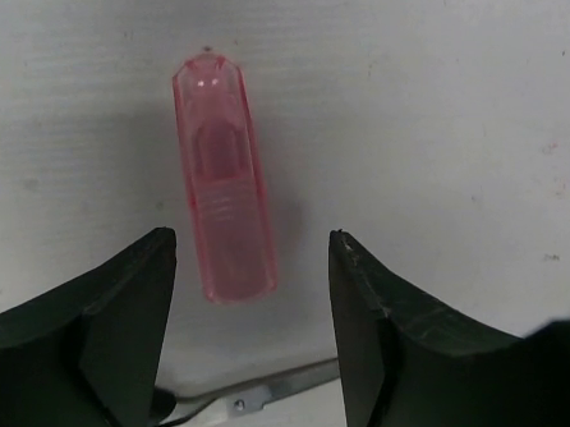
The estimated length of the translucent pink bottle at (216, 134) is 3.3 inches.
The translucent pink bottle at (216, 134) is roughly 1.0 inches across.
